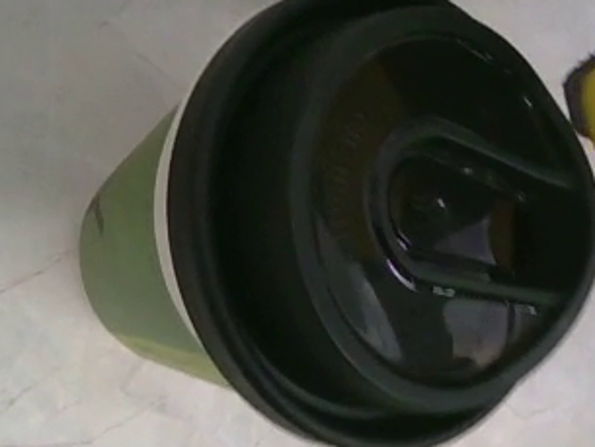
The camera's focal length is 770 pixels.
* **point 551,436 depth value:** 316 millimetres
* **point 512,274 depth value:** 144 millimetres
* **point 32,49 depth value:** 225 millimetres
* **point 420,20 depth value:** 134 millimetres
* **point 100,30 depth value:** 237 millimetres
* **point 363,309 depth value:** 122 millimetres
